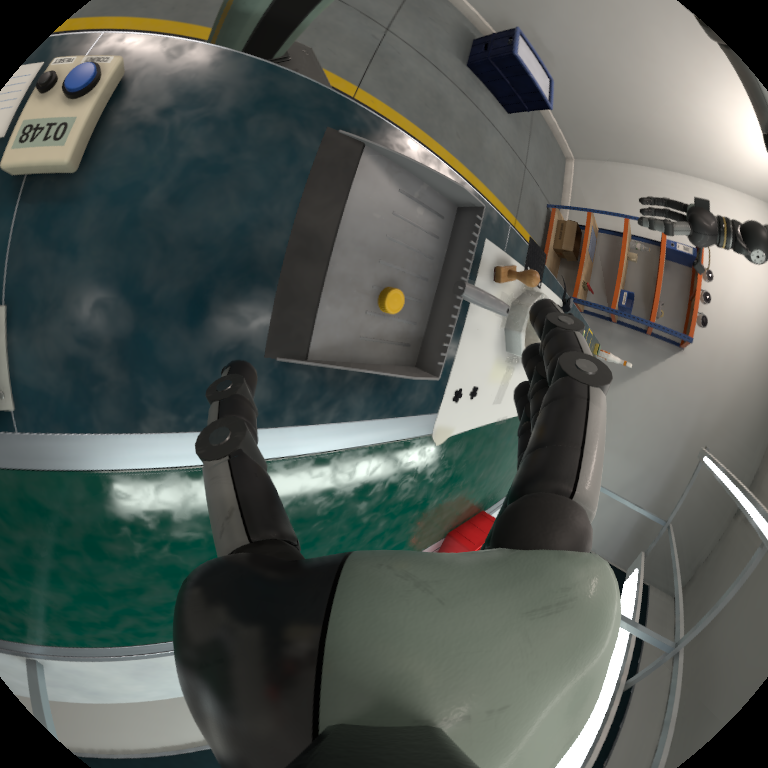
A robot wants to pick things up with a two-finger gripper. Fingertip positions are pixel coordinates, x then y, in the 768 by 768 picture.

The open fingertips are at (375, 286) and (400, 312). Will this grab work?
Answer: Yes

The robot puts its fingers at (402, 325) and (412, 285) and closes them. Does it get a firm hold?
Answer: No

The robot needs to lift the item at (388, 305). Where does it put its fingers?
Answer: [[383, 321], [393, 278]]

